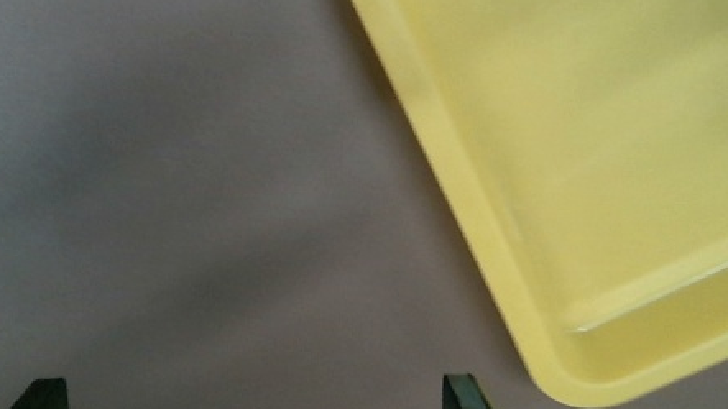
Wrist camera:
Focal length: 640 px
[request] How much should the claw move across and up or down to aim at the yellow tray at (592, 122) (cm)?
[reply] 14.3 centimetres right, then 6.1 centimetres up
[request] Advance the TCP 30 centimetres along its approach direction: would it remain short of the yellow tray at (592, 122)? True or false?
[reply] false
